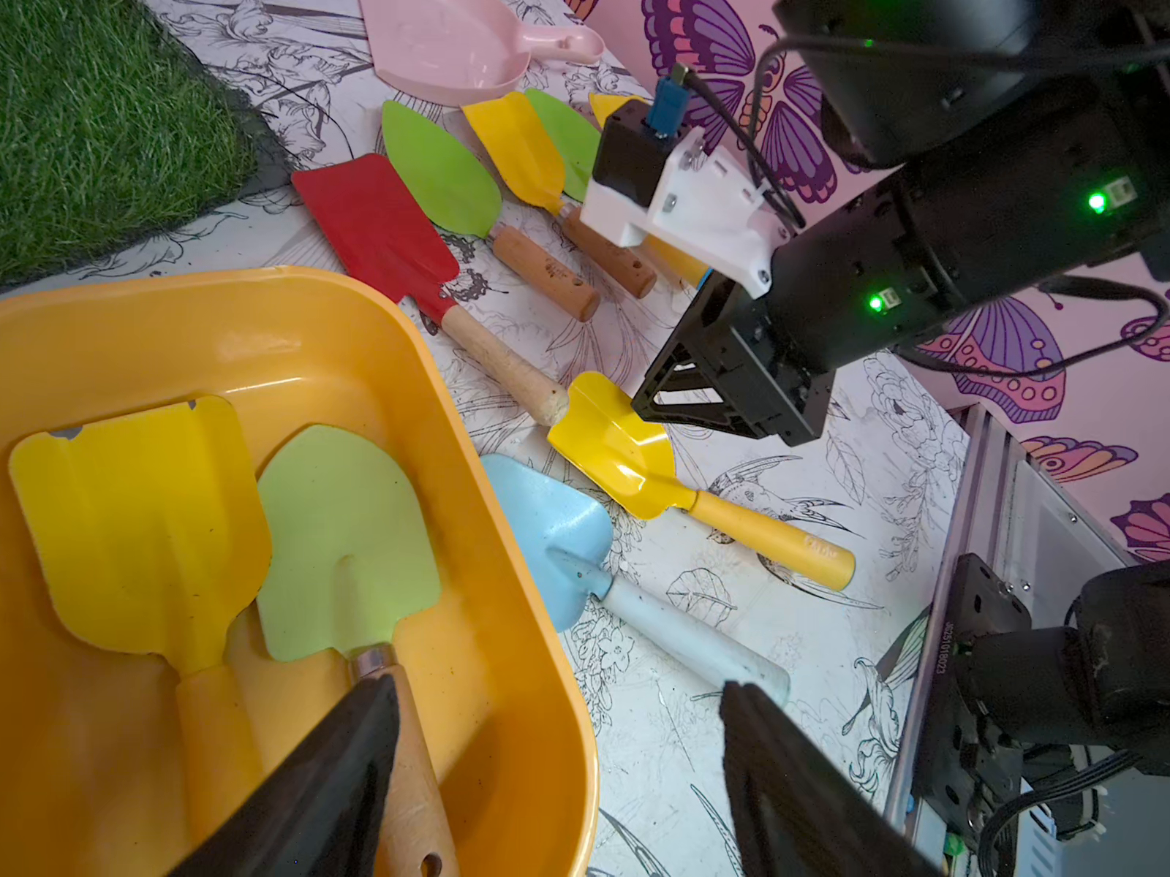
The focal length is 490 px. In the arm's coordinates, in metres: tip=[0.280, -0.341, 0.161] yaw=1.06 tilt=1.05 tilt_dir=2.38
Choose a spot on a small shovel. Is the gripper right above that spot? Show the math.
Small shovel: at (509, 129)
Going straight down, the gripper lands at: (431, 725)
Gap right in the picture ~ 0.005 m
Gap up in the picture ~ 0.362 m
Picture right, in the arm's axes = (cos(yaw), sin(yaw)) = (cos(1.06), sin(1.06)) = (0.489, 0.872)
Picture up, in the arm's axes = (-sin(yaw), cos(yaw)) = (-0.872, 0.489)
Move = gap right * picture right + gap up * picture up = 0.005 * (0.489, 0.872) + 0.362 * (-0.872, 0.489) = (-0.313, 0.181) m
Target = tip + move = (0.280, -0.341) + (-0.313, 0.181) = (-0.033, -0.160) m
Length of the move = sqrt((-0.313)**2 + 0.181**2) = 0.362 m
Lined up (within 0.02 m)? 0.362 >= 0.02, so no
